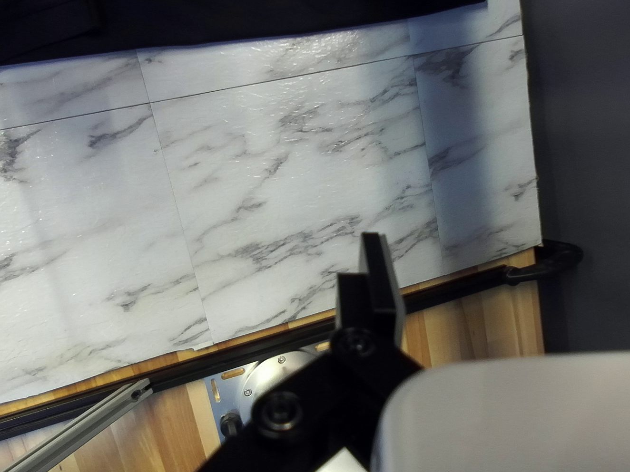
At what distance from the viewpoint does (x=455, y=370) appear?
0.259 ft

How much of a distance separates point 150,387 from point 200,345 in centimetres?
6.9

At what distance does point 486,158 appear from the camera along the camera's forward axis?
25.36 inches

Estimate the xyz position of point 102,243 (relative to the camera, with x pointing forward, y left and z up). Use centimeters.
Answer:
(52.9, 22.4, -0.8)

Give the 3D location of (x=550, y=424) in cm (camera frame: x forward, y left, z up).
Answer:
(6.9, -3.2, -2.6)

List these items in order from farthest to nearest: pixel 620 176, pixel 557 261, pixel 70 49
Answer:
pixel 557 261
pixel 620 176
pixel 70 49

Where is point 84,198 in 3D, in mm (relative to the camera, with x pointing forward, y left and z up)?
(517, 237, 38)

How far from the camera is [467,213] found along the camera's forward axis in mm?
649

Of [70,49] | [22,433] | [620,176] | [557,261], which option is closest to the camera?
[70,49]

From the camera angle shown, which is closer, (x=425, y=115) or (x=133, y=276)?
(x=133, y=276)

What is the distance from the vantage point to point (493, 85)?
24.81 inches

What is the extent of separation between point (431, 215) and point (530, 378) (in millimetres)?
572

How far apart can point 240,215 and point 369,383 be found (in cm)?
48.3

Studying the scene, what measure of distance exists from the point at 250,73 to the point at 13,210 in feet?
0.916

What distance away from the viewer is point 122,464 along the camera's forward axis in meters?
0.577

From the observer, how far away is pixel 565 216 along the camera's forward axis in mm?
687

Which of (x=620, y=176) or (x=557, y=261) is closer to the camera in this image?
(x=620, y=176)

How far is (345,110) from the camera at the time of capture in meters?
0.582

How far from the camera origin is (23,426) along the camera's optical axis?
525mm

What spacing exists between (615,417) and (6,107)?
55.6cm

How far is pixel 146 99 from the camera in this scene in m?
0.519

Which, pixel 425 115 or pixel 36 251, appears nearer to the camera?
pixel 36 251

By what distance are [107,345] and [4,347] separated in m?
0.099
